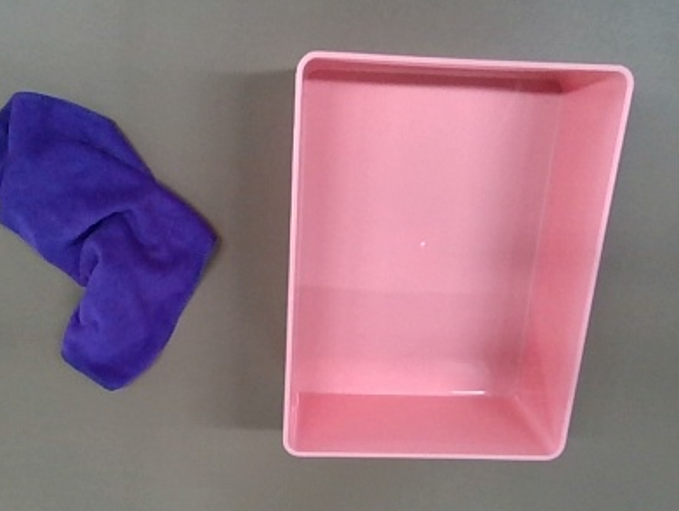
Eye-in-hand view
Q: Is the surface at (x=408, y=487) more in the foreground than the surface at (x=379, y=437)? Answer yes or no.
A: No.
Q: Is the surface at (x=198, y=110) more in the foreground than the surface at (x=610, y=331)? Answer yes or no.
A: Yes.
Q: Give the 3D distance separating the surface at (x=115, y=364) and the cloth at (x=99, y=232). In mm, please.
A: 121
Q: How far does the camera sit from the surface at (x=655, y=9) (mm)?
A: 588
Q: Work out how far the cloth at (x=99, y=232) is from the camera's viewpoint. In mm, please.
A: 569
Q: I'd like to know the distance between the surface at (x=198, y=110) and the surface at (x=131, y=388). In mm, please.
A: 273
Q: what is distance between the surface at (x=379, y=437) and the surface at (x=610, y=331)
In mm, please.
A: 253
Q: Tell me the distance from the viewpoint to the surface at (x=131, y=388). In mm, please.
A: 637
